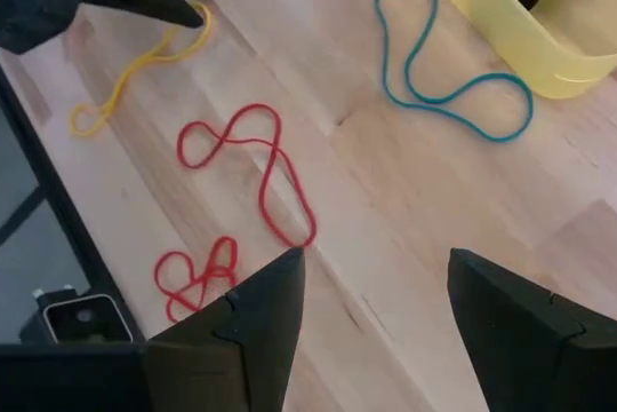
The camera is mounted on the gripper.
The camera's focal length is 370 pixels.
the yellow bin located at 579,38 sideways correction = right: 11 cm
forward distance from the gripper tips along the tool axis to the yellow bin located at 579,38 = 11 cm
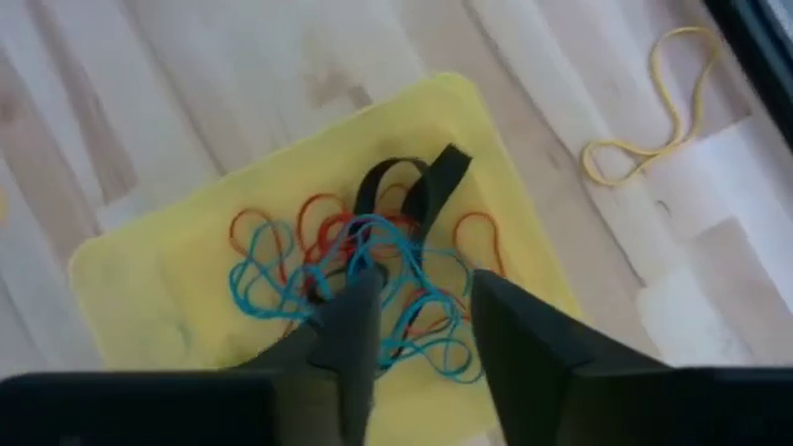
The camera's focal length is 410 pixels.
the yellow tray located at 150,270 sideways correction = left: 19 cm
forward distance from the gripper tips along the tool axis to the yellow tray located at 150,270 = 17 cm
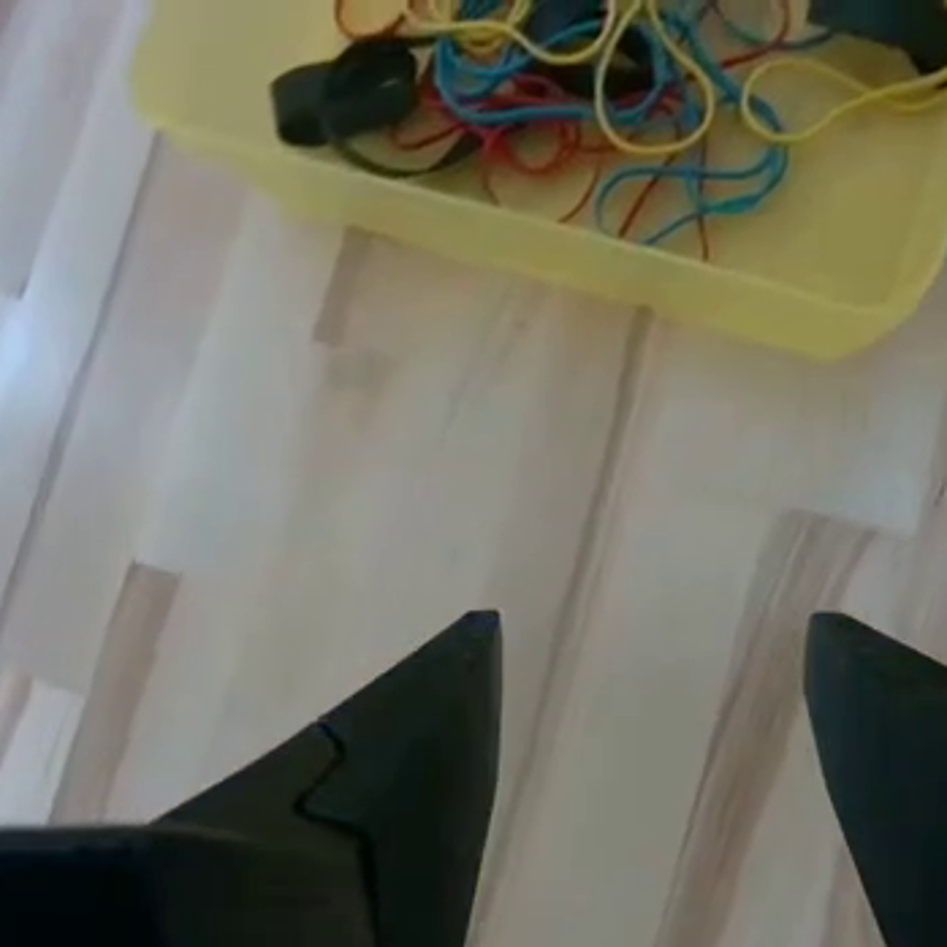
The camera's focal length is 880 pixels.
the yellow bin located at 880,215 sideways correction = right: 9 cm
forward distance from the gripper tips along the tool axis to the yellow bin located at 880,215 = 20 cm
